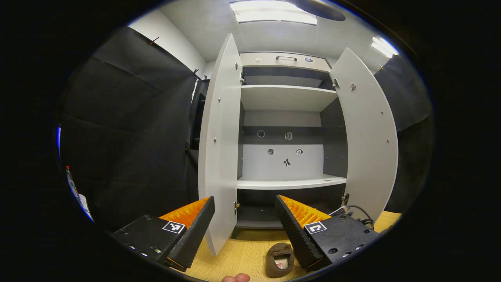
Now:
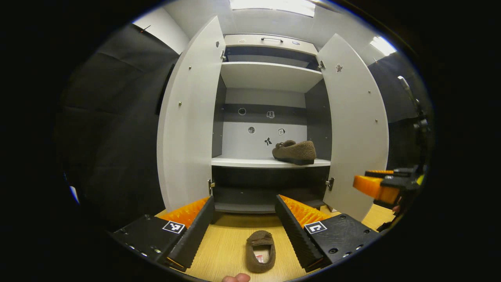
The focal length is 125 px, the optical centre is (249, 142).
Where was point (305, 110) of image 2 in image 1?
[321, 129]
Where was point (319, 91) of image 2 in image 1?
[334, 110]
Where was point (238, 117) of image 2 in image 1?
[258, 140]
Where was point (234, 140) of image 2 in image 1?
[254, 162]
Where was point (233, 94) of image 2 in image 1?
[251, 116]
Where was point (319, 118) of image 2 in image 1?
[335, 137]
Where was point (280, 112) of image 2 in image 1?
[297, 133]
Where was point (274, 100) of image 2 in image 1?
[291, 120]
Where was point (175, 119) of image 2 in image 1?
[212, 152]
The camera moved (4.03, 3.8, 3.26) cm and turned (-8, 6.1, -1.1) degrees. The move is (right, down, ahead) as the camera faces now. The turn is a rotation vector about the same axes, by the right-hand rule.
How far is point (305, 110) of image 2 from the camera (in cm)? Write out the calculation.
Match in image 1: (321, 129)
Lens distortion: too large to triangulate
Depth ≈ 72.6 cm
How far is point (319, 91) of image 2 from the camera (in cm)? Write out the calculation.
Match in image 1: (334, 110)
Lens distortion: too large to triangulate
Depth ≈ 54.6 cm
